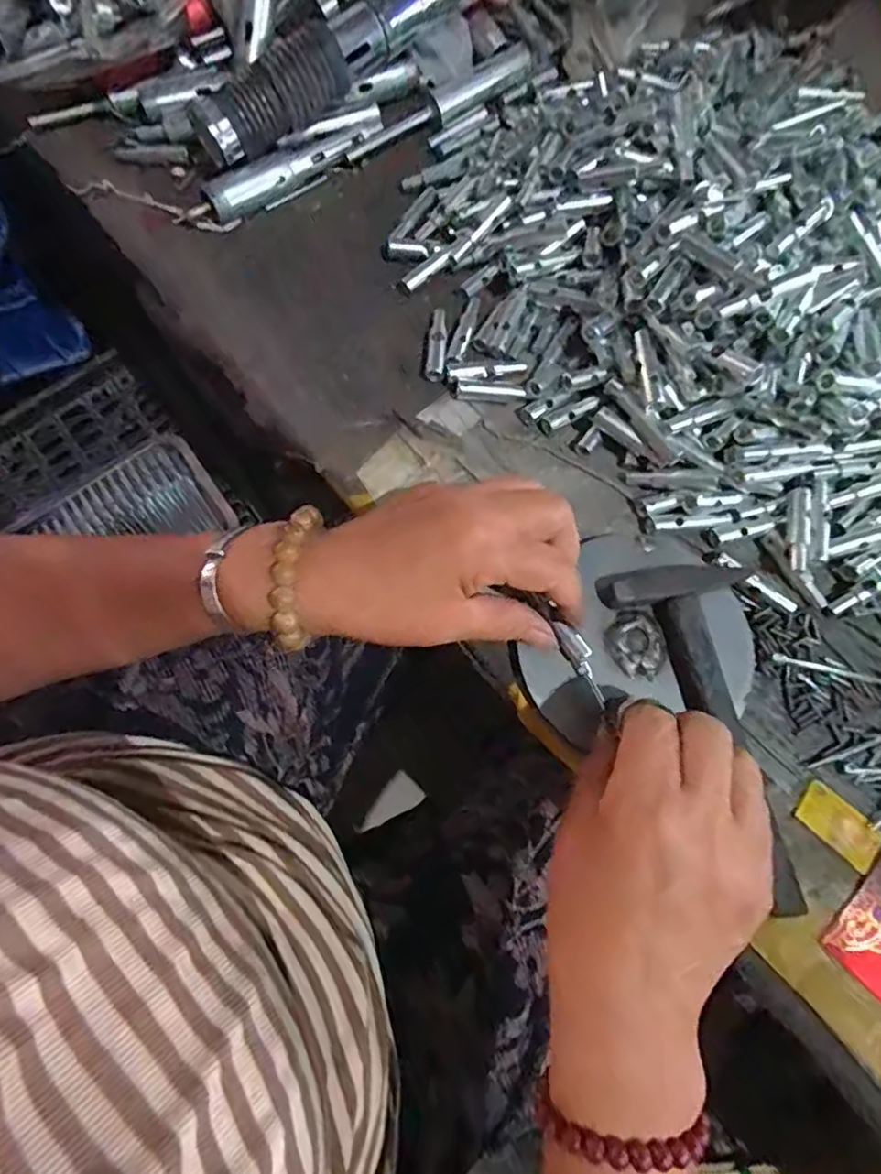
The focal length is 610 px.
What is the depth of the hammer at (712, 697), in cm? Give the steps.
Opposite edges: (712, 566), (774, 916)
Physical size across the view ≈ 18.4 cm
Size in the image = √((774 − 712)² + (916 − 566)²) = 355 px
Distance = focal length × physical size / size in the image = 610 × 18.4 / 355 = 31.6 cm
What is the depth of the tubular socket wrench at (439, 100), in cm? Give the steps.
Opposite edges: (349, 162), (530, 55)
Physical size across the view ≈ 15.2 cm
Size in the image = √((530 − 349)² + (162 − 55)²) = 210 px
Distance = focal length × physical size / size in the image = 610 × 15.2 / 210 = 44.2 cm
